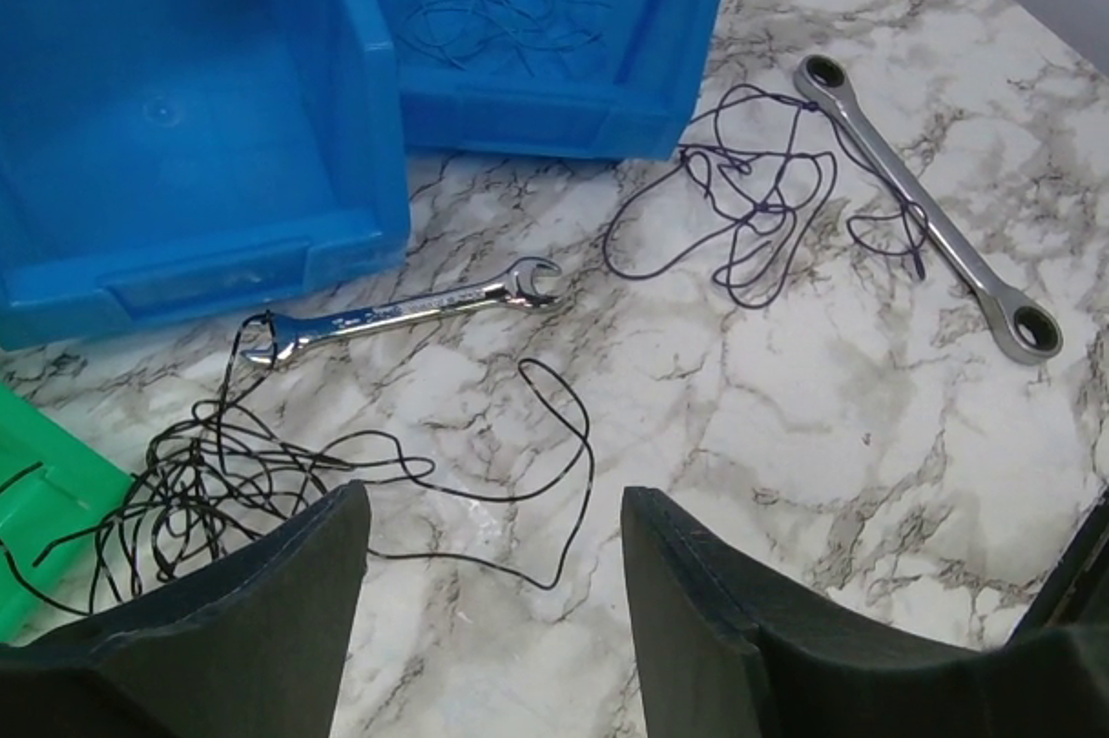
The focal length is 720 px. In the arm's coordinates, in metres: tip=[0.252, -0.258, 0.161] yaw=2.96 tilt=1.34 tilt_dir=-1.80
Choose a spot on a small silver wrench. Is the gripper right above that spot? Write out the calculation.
Small silver wrench: pixel (1026, 330)
Where the gripper would land: (438, 626)
Gap right in the image ≈ 0.323 m
Gap up in the image ≈ 0.172 m
Image right, in the arm's axes = (cos(yaw), sin(yaw)) = (cos(2.96), sin(2.96)) = (-0.984, 0.181)
Image up, in the arm's axes = (-sin(yaw), cos(yaw)) = (-0.181, -0.984)
Move = gap right · image right + gap up · image up = 0.323 · (-0.984, 0.181) + 0.172 · (-0.181, -0.984) = (-0.349, -0.111) m
New position = tip + move = (0.252, -0.258) + (-0.349, -0.111) = (-0.097, -0.369) m
Length of the move = √((-0.349)² + (-0.111)²) = 0.366 m
Lined up (within 0.02 m)? 0.366 ≥ 0.02, so no
